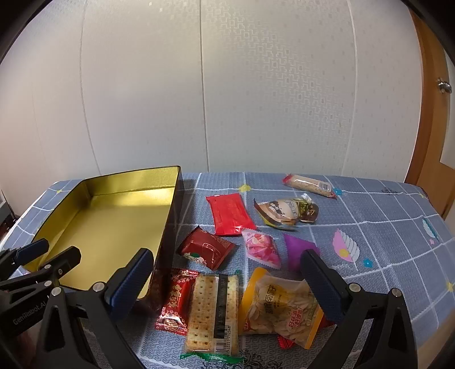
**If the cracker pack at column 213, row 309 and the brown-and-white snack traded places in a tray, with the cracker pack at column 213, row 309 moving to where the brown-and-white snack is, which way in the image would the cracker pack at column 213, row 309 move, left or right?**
right

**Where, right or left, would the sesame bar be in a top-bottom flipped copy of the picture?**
right

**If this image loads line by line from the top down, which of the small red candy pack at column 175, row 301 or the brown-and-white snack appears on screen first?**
the brown-and-white snack

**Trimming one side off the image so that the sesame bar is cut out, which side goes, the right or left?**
right

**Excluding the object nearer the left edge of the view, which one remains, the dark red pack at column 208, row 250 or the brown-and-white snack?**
the brown-and-white snack

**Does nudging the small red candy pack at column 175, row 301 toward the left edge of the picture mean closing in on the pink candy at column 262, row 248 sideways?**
no

